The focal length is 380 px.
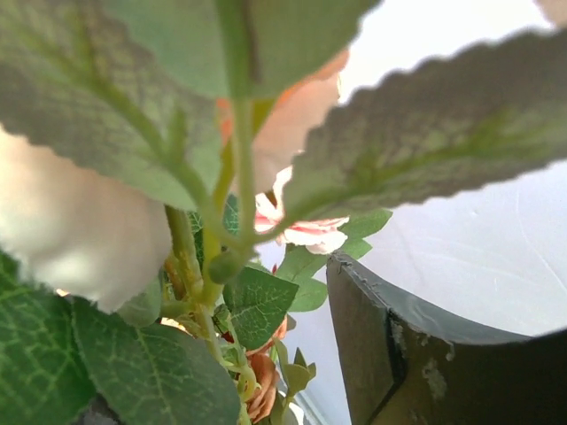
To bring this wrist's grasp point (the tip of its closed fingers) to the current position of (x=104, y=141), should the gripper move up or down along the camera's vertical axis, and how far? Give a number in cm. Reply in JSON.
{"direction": "up", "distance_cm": 2.8}

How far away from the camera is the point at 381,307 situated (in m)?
0.089

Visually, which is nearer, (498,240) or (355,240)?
(355,240)

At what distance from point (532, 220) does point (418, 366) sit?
26.1 centimetres

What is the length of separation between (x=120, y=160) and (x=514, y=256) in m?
0.312

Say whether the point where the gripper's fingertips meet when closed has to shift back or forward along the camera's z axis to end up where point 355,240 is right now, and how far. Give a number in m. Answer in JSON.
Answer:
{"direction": "forward", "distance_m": 0.126}

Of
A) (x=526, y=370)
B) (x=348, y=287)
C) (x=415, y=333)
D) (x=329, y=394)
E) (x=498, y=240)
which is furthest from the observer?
(x=329, y=394)

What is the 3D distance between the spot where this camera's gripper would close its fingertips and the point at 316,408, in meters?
0.534

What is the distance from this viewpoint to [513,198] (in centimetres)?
28.9

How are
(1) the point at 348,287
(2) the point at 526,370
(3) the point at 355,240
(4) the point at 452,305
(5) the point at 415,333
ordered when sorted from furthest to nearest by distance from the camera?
(4) the point at 452,305 → (3) the point at 355,240 → (1) the point at 348,287 → (5) the point at 415,333 → (2) the point at 526,370

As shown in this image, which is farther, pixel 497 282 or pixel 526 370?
pixel 497 282

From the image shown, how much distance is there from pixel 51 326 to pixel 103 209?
2.1 centimetres

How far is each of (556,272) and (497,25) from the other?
176 millimetres

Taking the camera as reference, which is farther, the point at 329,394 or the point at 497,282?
the point at 329,394

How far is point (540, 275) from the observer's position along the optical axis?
0.286 meters

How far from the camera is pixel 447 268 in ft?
1.145

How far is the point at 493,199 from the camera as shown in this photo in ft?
0.988

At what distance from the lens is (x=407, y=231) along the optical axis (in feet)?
1.238

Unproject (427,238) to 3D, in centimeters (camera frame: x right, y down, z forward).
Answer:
(13.0, 2.4, 35.9)

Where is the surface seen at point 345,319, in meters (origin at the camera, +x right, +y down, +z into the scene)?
(0.019, 0.033, 0.120)

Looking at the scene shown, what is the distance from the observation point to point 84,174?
60 mm

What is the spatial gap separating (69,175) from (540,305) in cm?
32.8

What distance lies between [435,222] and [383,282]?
10.24 inches

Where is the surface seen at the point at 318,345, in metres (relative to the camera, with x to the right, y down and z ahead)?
(0.050, 0.197, 0.568)

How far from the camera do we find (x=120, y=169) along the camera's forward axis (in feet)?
0.202

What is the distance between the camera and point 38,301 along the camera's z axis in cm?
6.0

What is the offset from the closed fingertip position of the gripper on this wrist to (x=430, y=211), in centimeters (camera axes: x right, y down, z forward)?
(14.4, -1.9, 20.1)
